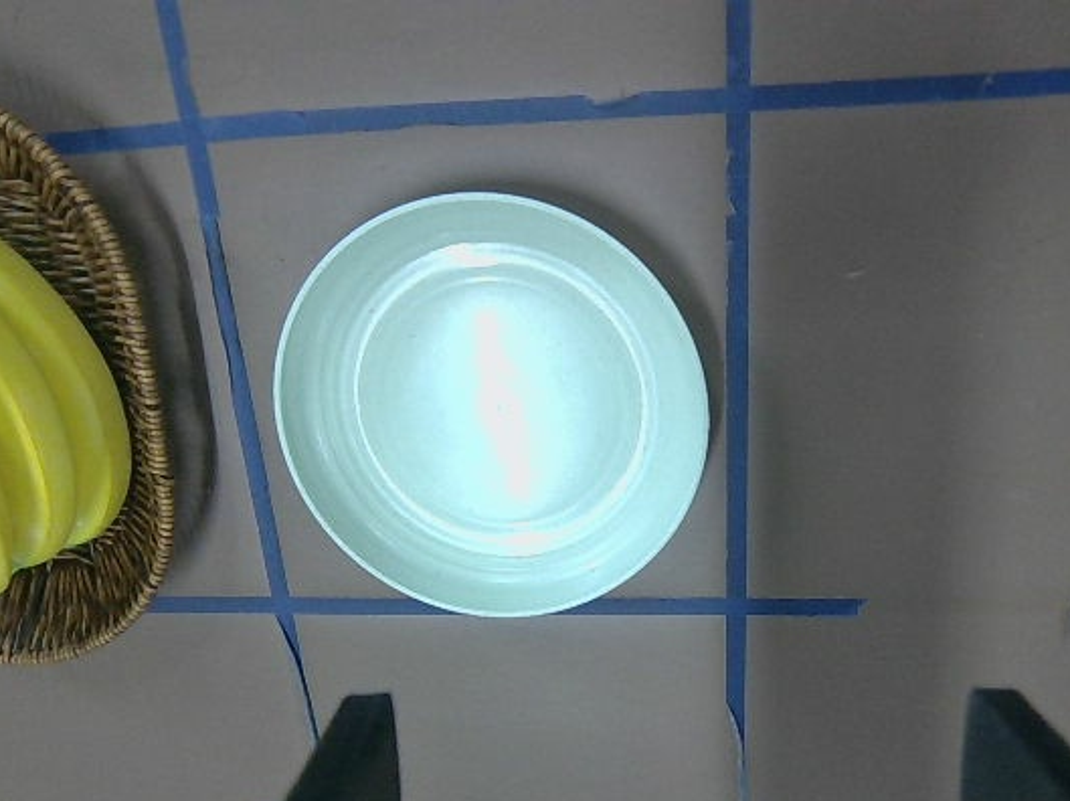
Let's figure out how wide the plate at [494, 393] is. In centimeters, please. Round it.

approximately 19 cm

camera to the plate at [494, 393] distance pls
In centimeters, please. Round it.

approximately 44 cm

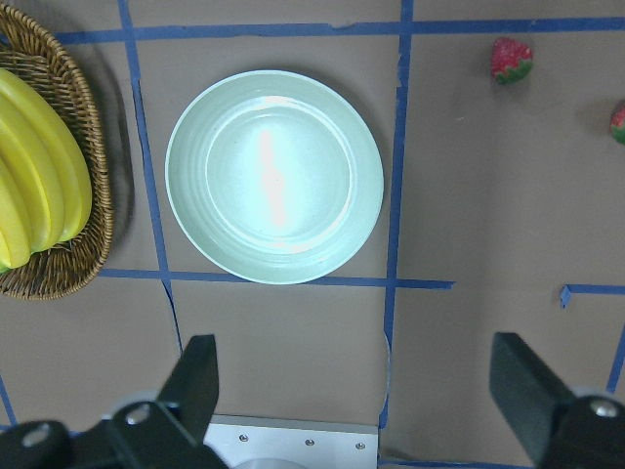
Let's figure out how wide the red strawberry at [511, 61] is. In centimeters, please. Round it.

approximately 3 cm

camera to the plate at [274, 181] distance pls
In centimeters, please. Round it.

approximately 42 cm

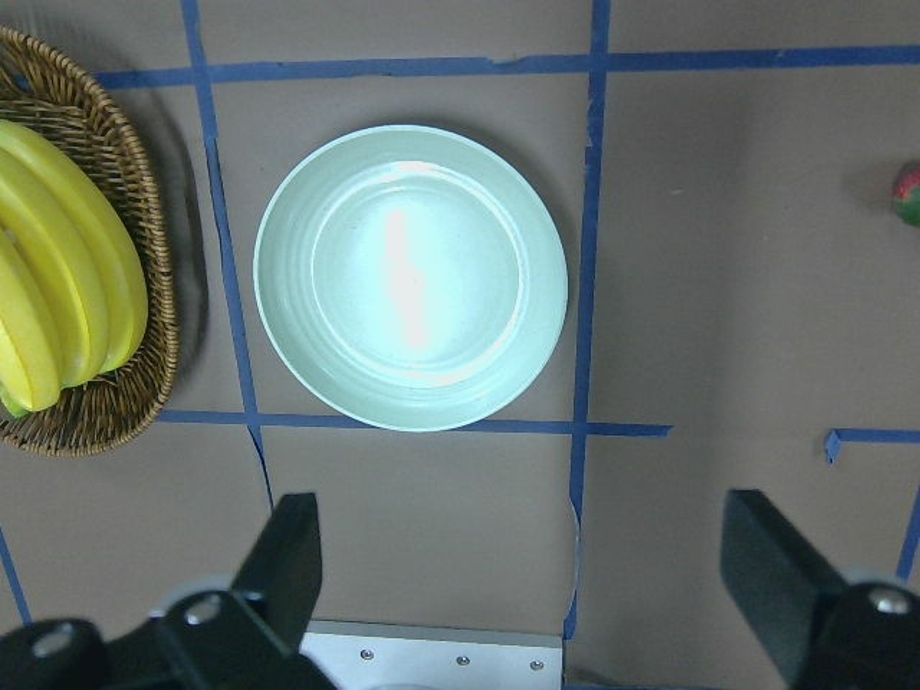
camera to the plate at [410, 262] distance pls
In centimeters, please. Round it.

approximately 43 cm

